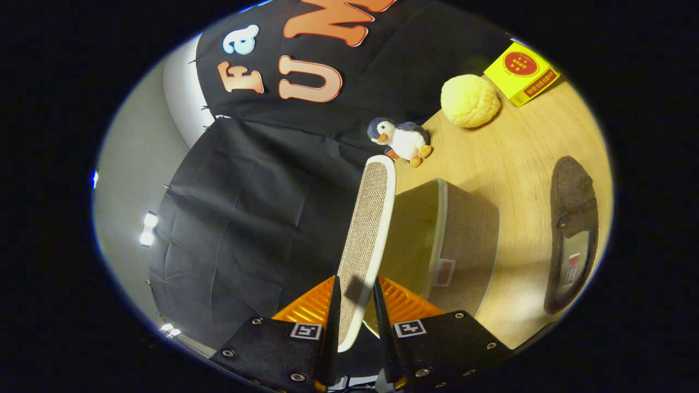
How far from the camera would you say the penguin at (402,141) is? approximately 0.533 metres
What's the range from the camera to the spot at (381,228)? approximately 0.136 metres
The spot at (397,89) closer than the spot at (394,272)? no
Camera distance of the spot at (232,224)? approximately 0.828 metres
